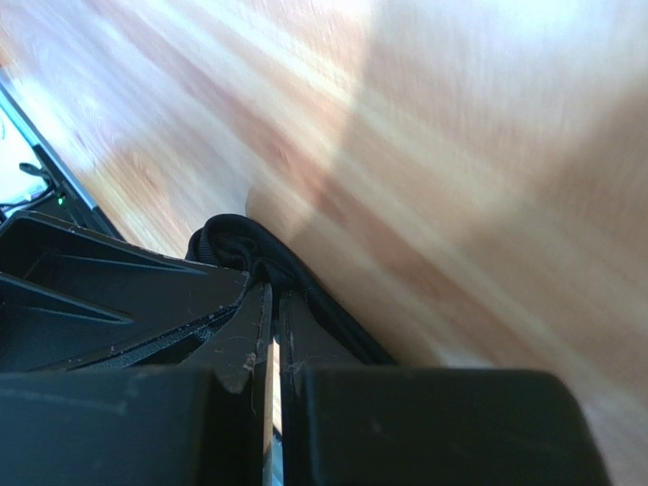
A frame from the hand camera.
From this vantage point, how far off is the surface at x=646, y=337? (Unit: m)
~0.068 m.
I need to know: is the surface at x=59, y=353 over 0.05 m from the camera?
Yep.
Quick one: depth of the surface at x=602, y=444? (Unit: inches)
~3.4 in.
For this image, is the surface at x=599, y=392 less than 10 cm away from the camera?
Yep.
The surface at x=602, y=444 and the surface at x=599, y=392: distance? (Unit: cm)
~1.4 cm.
